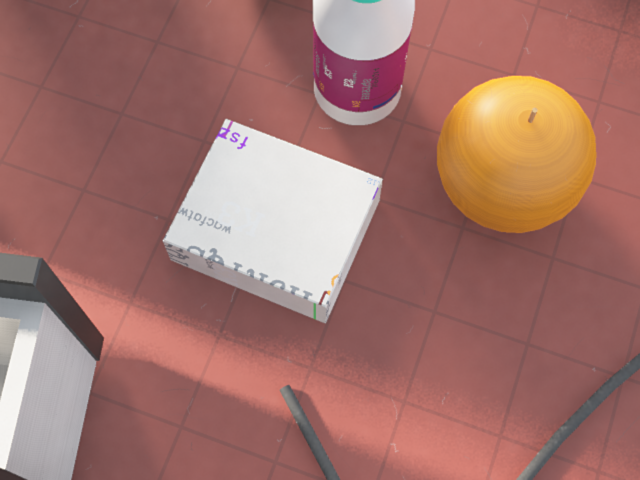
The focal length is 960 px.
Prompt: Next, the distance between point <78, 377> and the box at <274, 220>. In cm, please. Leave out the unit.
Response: 12.1

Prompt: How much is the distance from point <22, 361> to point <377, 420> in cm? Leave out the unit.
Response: 18.0

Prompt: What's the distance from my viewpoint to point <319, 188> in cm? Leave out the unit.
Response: 48.8

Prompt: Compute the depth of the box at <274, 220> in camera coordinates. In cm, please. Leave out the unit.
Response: 48.2

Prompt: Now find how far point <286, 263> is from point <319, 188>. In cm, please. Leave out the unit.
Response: 4.4

